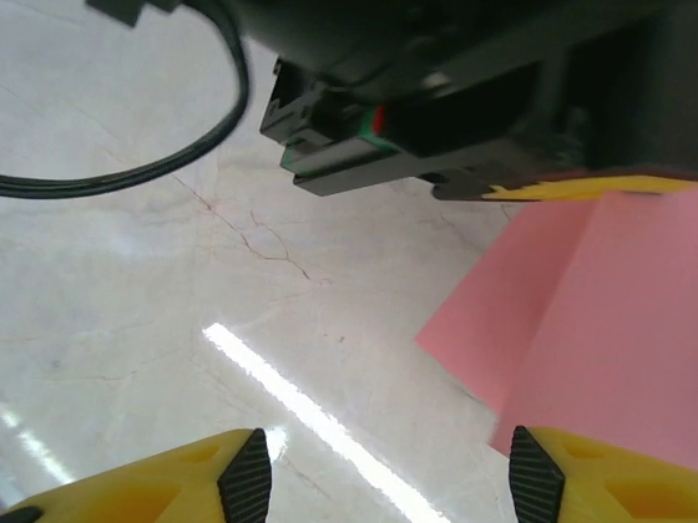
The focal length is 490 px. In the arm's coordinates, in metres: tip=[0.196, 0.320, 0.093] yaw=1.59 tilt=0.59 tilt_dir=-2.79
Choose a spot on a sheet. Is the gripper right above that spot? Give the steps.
Sheet: at (662, 329)
Where the gripper would land: (438, 388)
Gap right in the image ≈ 0.073 m
Gap up in the image ≈ 0.020 m
Image right, in the arm's axes = (cos(yaw), sin(yaw)) = (cos(1.59), sin(1.59)) = (-0.019, 1.000)
Image up, in the arm's axes = (-sin(yaw), cos(yaw)) = (-1.000, -0.019)
Move = gap right × image right + gap up × image up = 0.073 × (-0.019, 1.000) + 0.020 × (-1.000, -0.019) = (-0.021, 0.073) m
New position = tip + move = (0.196, 0.320) + (-0.021, 0.073) = (0.175, 0.393) m
Distance to move = √((-0.021)² + 0.073²) = 0.076 m
Lined up (within 0.02 m)? 0.076 ≥ 0.02, so no
